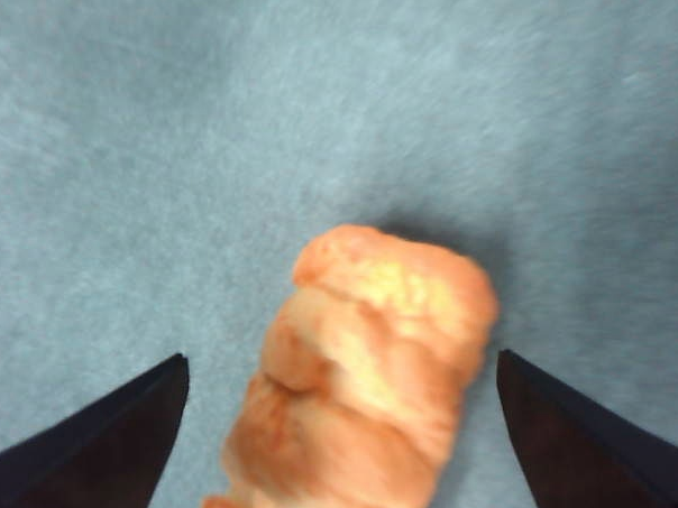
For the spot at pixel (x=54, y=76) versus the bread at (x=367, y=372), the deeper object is the spot at pixel (x=54, y=76).
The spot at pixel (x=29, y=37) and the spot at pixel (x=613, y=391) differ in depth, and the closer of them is the spot at pixel (x=613, y=391).
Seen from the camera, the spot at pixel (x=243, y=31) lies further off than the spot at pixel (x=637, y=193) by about 1.1 inches.
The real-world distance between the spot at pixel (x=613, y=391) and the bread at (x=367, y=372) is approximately 3.2 inches.
